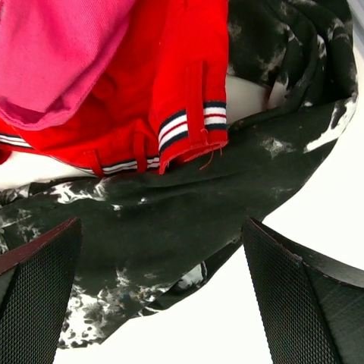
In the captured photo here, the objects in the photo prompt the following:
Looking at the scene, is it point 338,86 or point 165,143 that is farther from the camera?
point 338,86

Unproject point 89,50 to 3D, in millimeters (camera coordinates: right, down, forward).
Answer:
(-73, -104, 230)

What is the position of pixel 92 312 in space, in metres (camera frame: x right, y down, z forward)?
(-0.099, 0.143, 0.318)

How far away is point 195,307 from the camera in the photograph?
0.35 m

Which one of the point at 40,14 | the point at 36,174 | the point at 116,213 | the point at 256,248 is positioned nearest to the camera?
the point at 256,248

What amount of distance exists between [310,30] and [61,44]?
0.683ft

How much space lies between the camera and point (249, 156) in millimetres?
251

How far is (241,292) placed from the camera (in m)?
0.34

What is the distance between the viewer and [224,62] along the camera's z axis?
0.625ft

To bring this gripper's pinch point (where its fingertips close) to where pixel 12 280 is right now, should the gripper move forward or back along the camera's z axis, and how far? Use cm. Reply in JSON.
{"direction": "back", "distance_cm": 6.9}

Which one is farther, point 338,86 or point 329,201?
point 329,201

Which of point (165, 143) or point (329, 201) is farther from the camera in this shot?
point (329, 201)

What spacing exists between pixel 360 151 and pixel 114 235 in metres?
0.28

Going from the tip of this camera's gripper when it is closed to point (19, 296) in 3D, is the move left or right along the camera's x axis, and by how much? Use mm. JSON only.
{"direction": "left", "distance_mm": 37}

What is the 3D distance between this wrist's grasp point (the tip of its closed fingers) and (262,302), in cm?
5.8

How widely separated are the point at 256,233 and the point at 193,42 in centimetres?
13.2

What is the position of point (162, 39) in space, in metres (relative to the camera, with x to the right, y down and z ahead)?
(-0.015, -0.108, 0.224)

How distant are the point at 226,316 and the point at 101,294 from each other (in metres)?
0.15

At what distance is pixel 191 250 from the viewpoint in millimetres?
296

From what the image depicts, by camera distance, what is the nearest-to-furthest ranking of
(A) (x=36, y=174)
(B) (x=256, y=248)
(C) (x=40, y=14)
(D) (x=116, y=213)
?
1. (B) (x=256, y=248)
2. (C) (x=40, y=14)
3. (D) (x=116, y=213)
4. (A) (x=36, y=174)

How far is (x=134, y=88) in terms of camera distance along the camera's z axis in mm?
338

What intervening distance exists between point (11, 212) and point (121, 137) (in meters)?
0.19

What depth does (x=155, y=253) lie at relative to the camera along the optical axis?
30.1cm

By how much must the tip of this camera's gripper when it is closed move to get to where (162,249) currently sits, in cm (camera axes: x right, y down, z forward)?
(-0.9, 4.8, 15.1)

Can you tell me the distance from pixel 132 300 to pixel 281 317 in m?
0.24

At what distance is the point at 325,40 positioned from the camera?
0.27 meters

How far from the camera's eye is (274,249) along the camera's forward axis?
0.359ft
